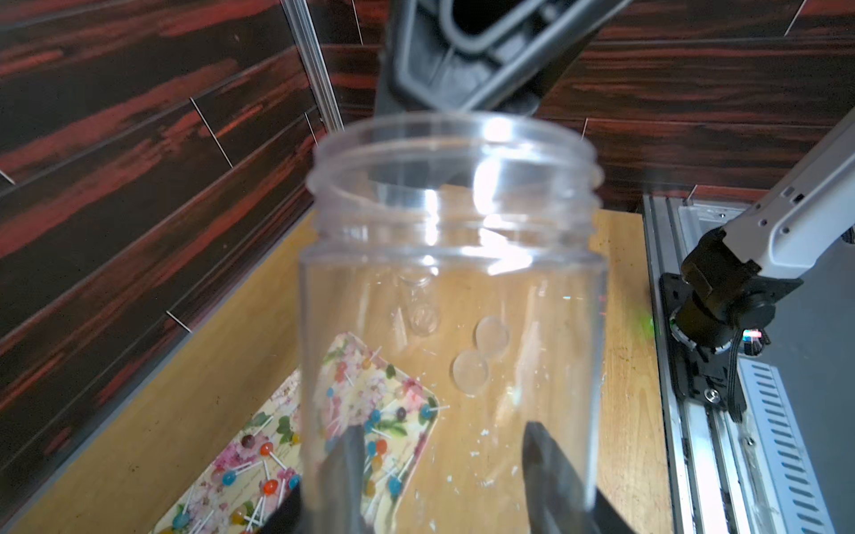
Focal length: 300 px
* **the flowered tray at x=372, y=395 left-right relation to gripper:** left
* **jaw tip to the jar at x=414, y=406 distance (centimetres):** 4.5
